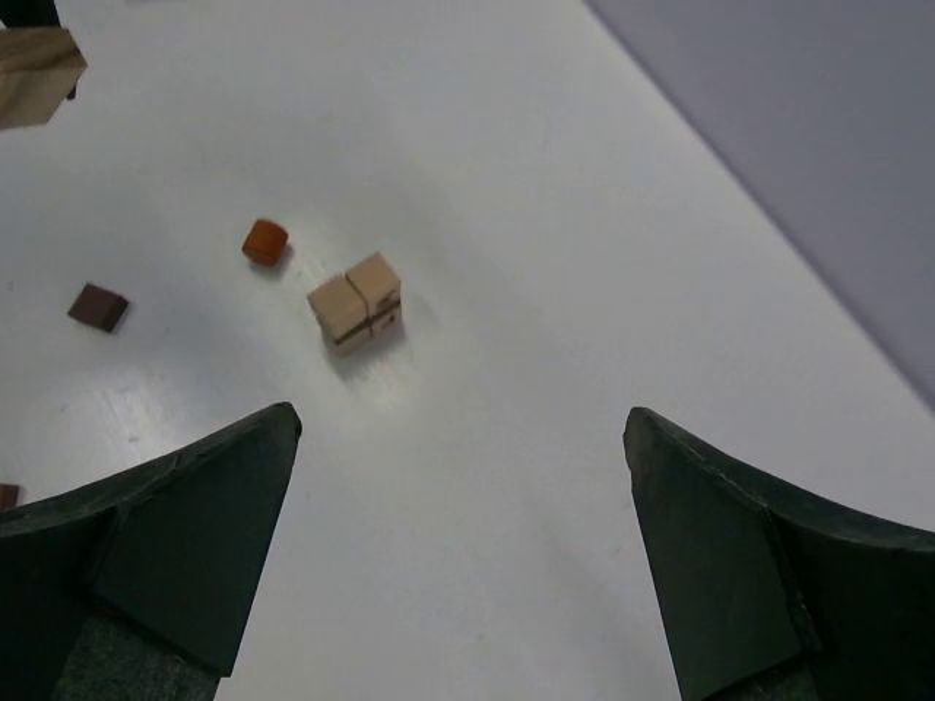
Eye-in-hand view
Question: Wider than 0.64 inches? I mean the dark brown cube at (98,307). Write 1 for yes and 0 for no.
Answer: 1

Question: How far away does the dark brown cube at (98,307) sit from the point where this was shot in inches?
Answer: 17.5

